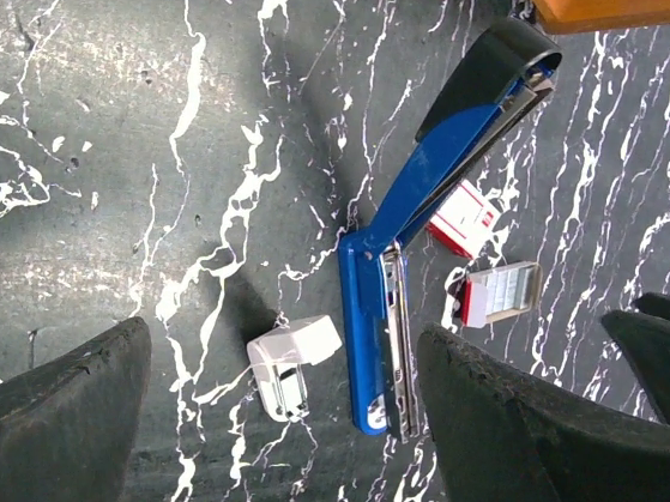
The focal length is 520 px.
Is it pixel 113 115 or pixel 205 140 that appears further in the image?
pixel 205 140

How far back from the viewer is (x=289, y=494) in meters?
0.345

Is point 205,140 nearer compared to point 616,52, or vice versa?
point 205,140

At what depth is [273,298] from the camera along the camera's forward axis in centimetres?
29.7

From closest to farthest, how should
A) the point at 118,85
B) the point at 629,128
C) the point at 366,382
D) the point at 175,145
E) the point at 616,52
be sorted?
the point at 118,85 → the point at 175,145 → the point at 366,382 → the point at 616,52 → the point at 629,128

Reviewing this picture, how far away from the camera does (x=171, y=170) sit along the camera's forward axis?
24.3 cm

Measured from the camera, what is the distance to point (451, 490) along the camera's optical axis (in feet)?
0.385

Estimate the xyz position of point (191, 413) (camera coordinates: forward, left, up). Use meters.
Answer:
(0.282, 0.081, -0.092)

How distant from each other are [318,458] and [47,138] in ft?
0.860

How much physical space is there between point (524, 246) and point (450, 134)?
0.233 m

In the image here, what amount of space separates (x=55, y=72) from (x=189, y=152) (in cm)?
6.7

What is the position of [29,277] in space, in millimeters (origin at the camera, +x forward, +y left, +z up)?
(215, 134, -11)

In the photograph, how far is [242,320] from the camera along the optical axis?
288 mm

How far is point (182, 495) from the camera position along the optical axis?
11.53 inches

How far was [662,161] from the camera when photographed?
0.535 m

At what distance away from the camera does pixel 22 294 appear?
0.706 ft

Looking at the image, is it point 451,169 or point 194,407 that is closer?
point 451,169

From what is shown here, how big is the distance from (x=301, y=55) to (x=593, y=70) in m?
0.274

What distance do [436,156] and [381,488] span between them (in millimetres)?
282

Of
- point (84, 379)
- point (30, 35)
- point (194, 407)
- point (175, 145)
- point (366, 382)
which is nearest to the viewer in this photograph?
point (84, 379)

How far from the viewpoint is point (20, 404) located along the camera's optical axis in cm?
7.9

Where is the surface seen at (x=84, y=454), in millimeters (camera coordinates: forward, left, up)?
(97, 49, -40)

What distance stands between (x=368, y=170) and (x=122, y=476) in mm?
232
